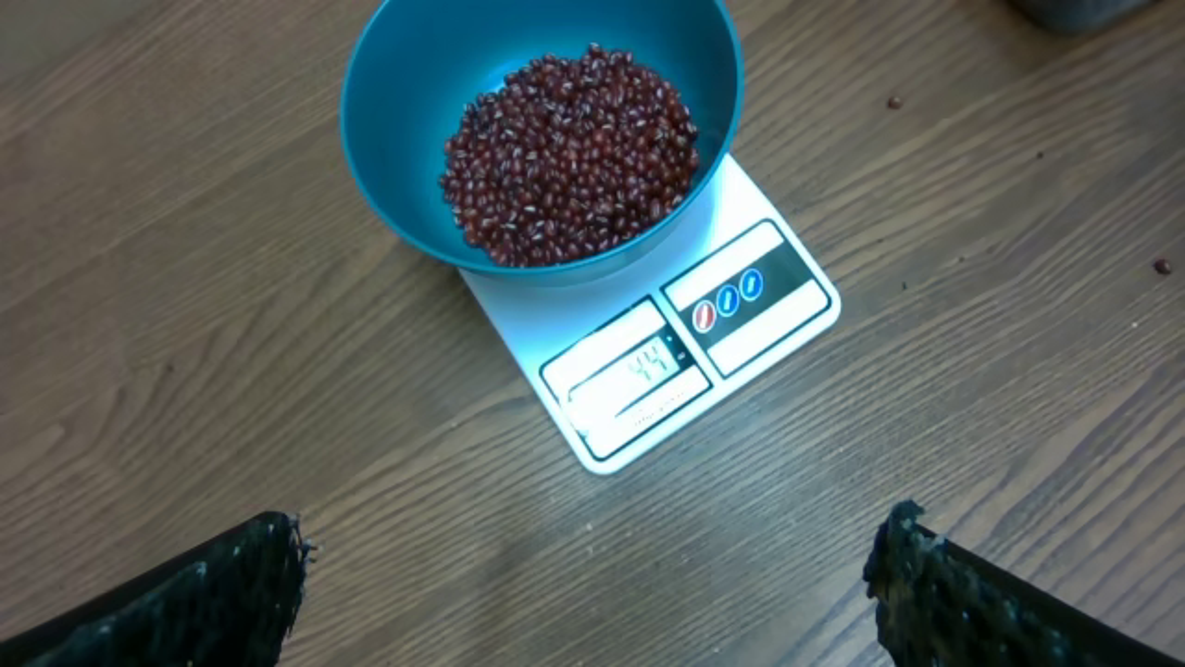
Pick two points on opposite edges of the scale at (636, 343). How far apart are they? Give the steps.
Actual size ≈ 15.2 cm
Edge pixels: (529, 378), (782, 217)
Size in the image = √((782 − 529)² + (378 − 217)²) = 300 px
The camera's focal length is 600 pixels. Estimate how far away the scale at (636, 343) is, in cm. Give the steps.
Depth = focal length × actual size ÷ size in the image = 600 × 15.2 ÷ 300 = 30.4 cm
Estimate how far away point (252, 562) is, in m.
0.08
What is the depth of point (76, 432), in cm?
34.0
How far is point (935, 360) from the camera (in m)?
0.30
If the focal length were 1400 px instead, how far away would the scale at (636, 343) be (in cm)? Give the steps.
Depth = focal length × actual size ÷ size in the image = 1400 × 15.2 ÷ 300 = 70.9 cm
